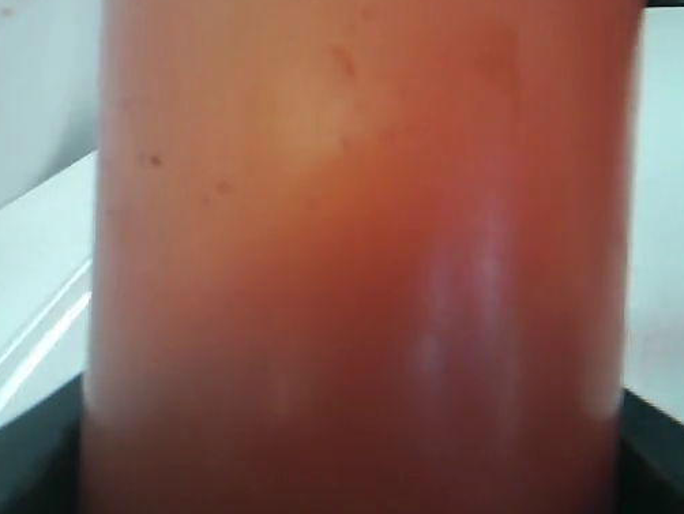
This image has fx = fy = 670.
How far back from the lens is point column 203, row 400? Reply in plain English.
Answer: From the lens, point column 203, row 400 is about 7.1 cm away.
How much distance lies between point column 485, row 119 and point column 66, row 408, point to point? Reply in plain English.
Answer: The 3D distance between point column 485, row 119 and point column 66, row 408 comes to 6.6 cm.
is point column 315, row 352 nearer to camera compared to point column 66, row 408
(Y/N)
Answer: Y
How far apart, point to point, are point column 661, row 484 and point column 315, row 352? Reply in plain English.
Answer: The Euclidean distance from point column 661, row 484 to point column 315, row 352 measures 4.3 cm.
What is the depth value of point column 485, row 119? Reply in plain English.
Answer: From the viewpoint of this photo, point column 485, row 119 is 6.7 cm away.
What's the distance to point column 661, row 484 from the camera position? Reply in plain English.
Answer: From the lens, point column 661, row 484 is about 7.8 cm away.
Are the camera and point column 294, row 288 separated by more than 10 cm? (Y/N)
Answer: N
